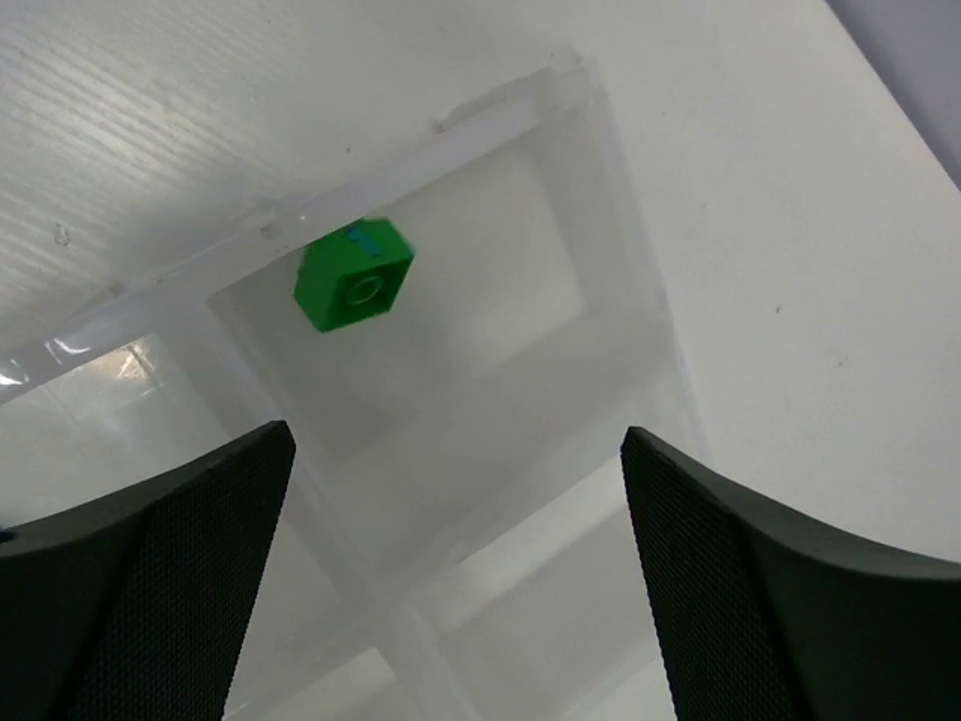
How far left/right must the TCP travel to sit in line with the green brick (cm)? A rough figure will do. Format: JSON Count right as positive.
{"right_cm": -4}
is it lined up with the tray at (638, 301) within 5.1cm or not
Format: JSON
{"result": false}
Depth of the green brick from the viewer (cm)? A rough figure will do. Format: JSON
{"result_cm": 22}
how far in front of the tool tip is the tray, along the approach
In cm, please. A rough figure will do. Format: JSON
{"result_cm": 14}
